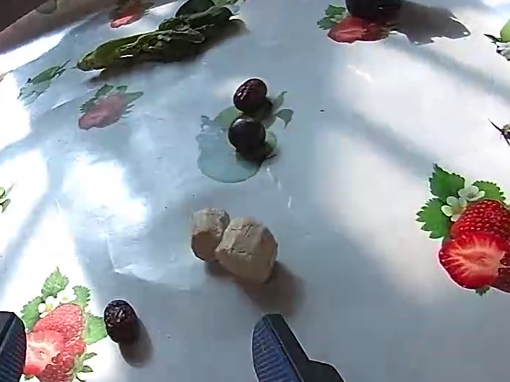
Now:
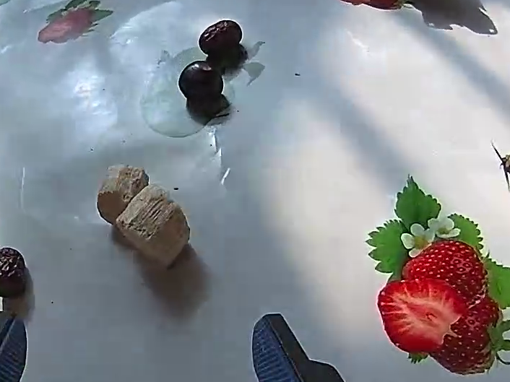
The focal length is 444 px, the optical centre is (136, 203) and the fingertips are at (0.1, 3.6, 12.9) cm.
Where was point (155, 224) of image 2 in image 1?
[253, 244]
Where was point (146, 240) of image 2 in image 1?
[247, 261]
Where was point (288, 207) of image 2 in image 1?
[348, 210]
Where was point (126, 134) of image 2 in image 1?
[193, 189]
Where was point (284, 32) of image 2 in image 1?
[301, 78]
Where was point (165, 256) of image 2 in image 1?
[263, 273]
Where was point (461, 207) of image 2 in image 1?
[480, 174]
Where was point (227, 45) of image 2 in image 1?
[258, 99]
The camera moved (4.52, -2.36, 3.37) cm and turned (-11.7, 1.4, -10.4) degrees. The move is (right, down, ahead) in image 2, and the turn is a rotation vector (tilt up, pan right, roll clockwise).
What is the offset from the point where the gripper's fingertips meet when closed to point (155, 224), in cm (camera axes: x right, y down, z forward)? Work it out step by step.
In image 1: (253, 244)
Lens distortion: small
With the camera's turn undone = (253, 244) rotated by (11.7, -1.4, 10.4) degrees = (240, 173)
Disparity in x = 240 - 155 = 85 px
Pixels from centre = 240 - 136 = 104 px
Depth = (focal length * move right - pixels from centre * move ahead) / disparity = (444 * 4.52 - 104 * 3.37) / 85 = (2006.88 - 350.48) / 85 = 1656.4 / 85 = 19.5 cm
Right of the camera = (x - centre x) * depth / focal length = (155 - 136) * 19.5 / 444 = 0.8 cm
Down from the camera = (y - centre y) * depth / focal length = (224 - 203) * 19.5 / 444 = 0.9 cm
Offset = (right, down, depth) - fingertips = (0.8, 0.9, 19.5) - (0.1, 3.6, 12.9) = (0.7, -2.7, 6.6) cm
Would the fingertips close on that exact spot? no
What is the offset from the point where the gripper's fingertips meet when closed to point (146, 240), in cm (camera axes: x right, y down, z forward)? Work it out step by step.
In image 1: (247, 261)
Lens distortion: small
With the camera's turn undone = (247, 261) rotated by (11.7, -1.4, 10.4) degrees = (231, 188)
Disparity in x = 231 - 146 = 85 px
Pixels from centre = 231 - 136 = 95 px
Depth = (focal length * move right - pixels from centre * move ahead) / disparity = (444 * 4.52 - 95 * 3.37) / 85 = (2006.88 - 320.15) / 85 = 1686.73 / 85 = 19.8 cm
Right of the camera = (x - centre x) * depth / focal length = (146 - 136) * 19.8 / 444 = 0.4 cm
Down from the camera = (y - centre y) * depth / focal length = (240 - 203) * 19.8 / 444 = 1.7 cm
Offset = (right, down, depth) - fingertips = (0.4, 1.7, 19.8) - (0.1, 3.6, 12.9) = (0.3, -1.9, 6.9) cm
Would the fingertips close on that exact spot? no
